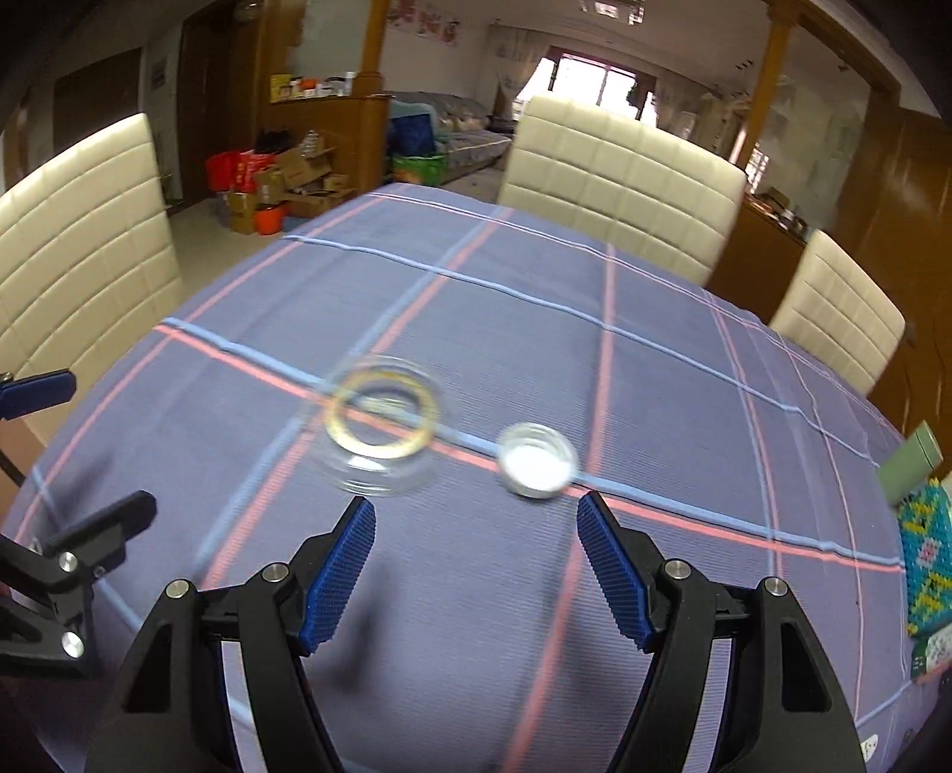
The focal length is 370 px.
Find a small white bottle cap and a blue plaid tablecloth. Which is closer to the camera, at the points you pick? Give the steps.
Small white bottle cap: at (537, 459), depth: about 18.2 cm
Blue plaid tablecloth: at (655, 393), depth: about 24.8 cm
Depths: 18.2 < 24.8
Answer: small white bottle cap
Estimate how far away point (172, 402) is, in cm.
16.7
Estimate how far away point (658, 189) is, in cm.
46.1
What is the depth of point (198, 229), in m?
1.859
